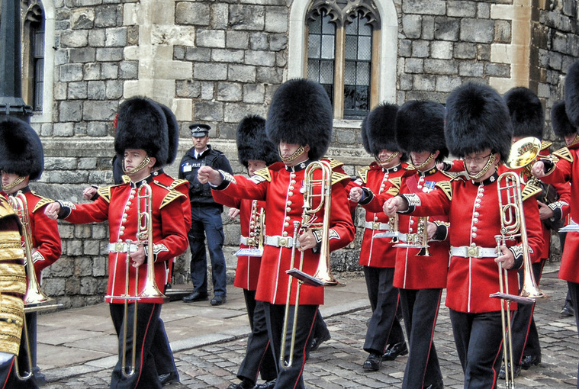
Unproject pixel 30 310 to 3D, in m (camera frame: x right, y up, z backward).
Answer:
(-1.26, -0.56, -5.95)

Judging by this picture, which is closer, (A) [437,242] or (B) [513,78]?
(A) [437,242]

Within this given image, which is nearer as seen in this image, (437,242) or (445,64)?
(437,242)

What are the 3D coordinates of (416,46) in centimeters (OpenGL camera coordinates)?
(137, 159, -1300)

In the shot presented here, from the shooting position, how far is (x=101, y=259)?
1044 cm

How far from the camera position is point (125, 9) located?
1292 cm

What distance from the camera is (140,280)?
618cm

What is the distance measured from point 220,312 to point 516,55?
16.4 ft

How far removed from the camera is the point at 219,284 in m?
10.4

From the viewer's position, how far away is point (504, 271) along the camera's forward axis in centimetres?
557

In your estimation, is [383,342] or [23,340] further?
[383,342]

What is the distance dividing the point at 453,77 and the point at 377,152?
5249mm

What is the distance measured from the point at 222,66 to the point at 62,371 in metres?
5.71

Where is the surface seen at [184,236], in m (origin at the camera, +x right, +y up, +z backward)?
(-0.54, -0.22, -6.30)

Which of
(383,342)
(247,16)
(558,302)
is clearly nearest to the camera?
(383,342)

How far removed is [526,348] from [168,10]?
6435mm

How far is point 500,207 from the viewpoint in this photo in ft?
18.5

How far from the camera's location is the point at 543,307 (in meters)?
10.0

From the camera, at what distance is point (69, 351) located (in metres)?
8.33

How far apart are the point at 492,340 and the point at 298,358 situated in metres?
0.98

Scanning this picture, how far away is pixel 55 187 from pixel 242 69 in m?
3.02

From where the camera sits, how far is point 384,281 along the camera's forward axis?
7702 millimetres

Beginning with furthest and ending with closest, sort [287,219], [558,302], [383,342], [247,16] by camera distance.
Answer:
1. [247,16]
2. [558,302]
3. [383,342]
4. [287,219]
